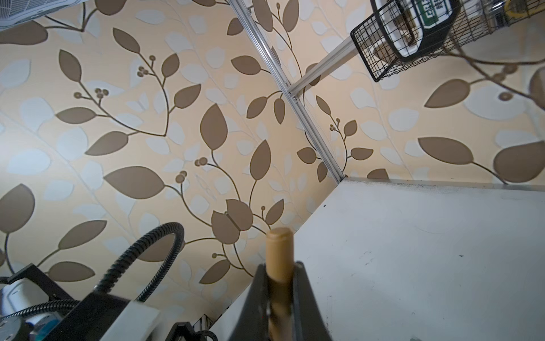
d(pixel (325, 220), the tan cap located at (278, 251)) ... 0.64m
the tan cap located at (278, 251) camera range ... 0.08m
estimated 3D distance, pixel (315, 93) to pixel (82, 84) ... 0.72m
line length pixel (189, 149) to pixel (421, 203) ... 0.71m
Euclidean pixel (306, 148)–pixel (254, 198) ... 0.31m
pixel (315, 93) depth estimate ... 0.71m
